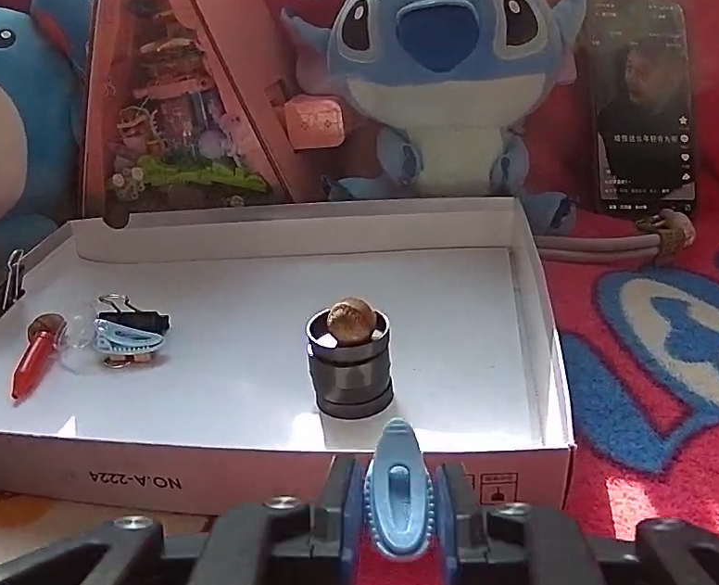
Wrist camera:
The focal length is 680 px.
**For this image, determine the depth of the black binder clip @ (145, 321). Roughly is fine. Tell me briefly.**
It's about 34 centimetres away.

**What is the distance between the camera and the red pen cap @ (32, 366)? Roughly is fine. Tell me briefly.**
32 centimetres from the camera.

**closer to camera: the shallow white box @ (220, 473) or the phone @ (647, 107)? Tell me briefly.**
The shallow white box is closer to the camera.

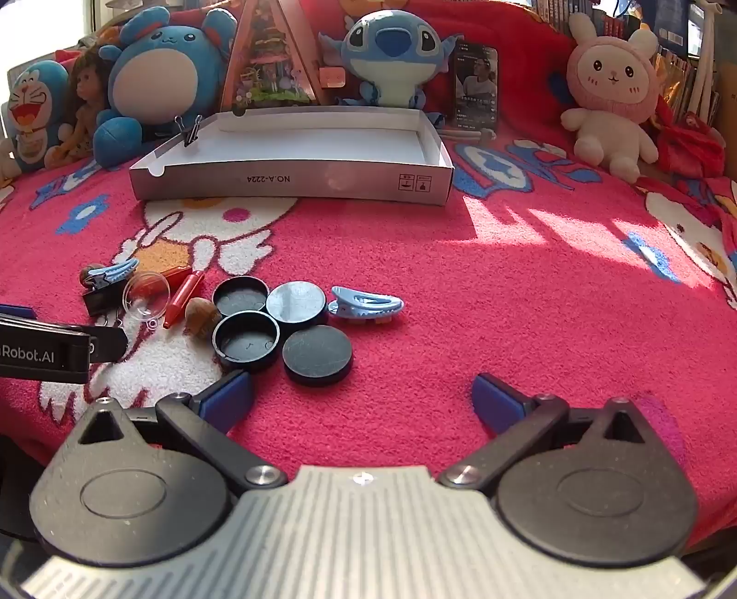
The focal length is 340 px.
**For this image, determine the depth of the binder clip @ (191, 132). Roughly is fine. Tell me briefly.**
It's about 36 centimetres away.

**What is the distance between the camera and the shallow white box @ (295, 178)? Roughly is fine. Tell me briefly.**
27 centimetres from the camera.

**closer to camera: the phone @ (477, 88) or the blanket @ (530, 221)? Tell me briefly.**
The blanket is closer to the camera.

